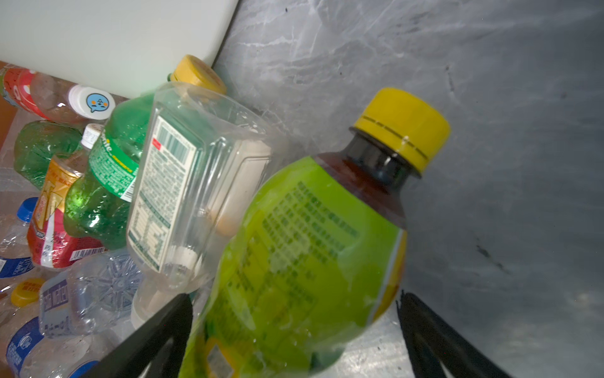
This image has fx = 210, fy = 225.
Prompt: Would `dist(the green bottle @ (99, 196)) < dist(the yellow cap @ (399, 120))` evaluate to true, with dist measured from the camera?
Response: No

Prompt: Which should a helper touch first if told to work through the objects from right to left in this photo, the green bottle @ (99, 196) or the yellow cap @ (399, 120)?
Response: The yellow cap

Prompt: Rotate the picture so its left edge becomes the top. Is the yellow cap @ (399, 120) now above or below the green bottle @ (99, 196)?
Response: Below

Prompt: If a depth image from this camera shows near things brighter, would the green bottle @ (99, 196) appear brighter than the yellow-capped bottle @ (309, 276)?
Response: No

